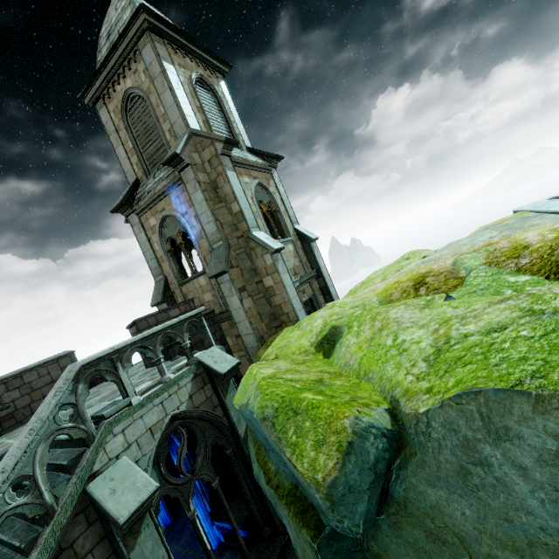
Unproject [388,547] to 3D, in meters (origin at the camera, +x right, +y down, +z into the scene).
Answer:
(1.31, 3.23, 3.38)

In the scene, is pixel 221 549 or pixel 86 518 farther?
pixel 221 549

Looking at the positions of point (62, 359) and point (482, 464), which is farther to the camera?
point (62, 359)

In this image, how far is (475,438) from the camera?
2.58 m

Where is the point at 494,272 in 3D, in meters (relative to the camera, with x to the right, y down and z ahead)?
(3.93, -0.14, 5.10)

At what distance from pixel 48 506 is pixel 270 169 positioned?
46.7 feet

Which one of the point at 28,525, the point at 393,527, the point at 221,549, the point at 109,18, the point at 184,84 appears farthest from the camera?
the point at 109,18

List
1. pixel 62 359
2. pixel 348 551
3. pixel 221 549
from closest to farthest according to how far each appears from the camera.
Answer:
1. pixel 348 551
2. pixel 221 549
3. pixel 62 359

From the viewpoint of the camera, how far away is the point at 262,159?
590 inches

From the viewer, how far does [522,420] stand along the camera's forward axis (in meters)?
2.30

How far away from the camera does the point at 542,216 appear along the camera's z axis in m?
6.90

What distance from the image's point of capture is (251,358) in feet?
37.1

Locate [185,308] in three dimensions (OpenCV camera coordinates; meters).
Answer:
(-3.76, 1.17, 11.20)

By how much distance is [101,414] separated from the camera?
5551 millimetres

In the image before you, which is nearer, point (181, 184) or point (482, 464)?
point (482, 464)

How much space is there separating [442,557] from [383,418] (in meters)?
1.33

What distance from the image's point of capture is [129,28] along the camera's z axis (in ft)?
38.3

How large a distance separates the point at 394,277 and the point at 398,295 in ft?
5.46

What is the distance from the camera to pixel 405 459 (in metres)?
3.15

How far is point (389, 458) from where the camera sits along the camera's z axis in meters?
3.17

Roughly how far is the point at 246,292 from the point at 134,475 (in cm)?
706

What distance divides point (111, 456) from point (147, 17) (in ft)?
50.6

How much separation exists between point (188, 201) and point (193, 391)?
7825mm
